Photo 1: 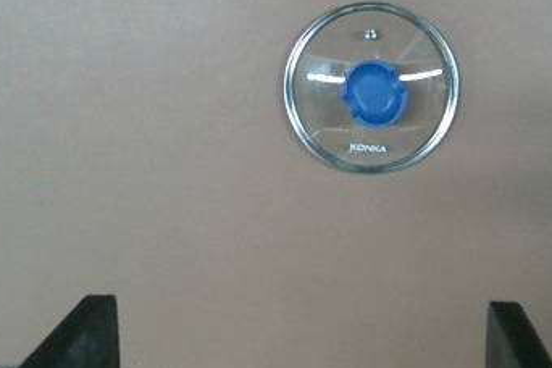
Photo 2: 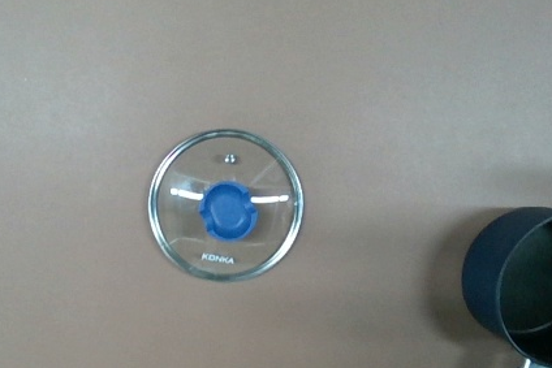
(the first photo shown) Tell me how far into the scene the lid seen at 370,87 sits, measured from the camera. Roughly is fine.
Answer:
It's 57 cm away.
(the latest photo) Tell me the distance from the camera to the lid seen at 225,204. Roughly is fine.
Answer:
Its depth is about 52 cm.
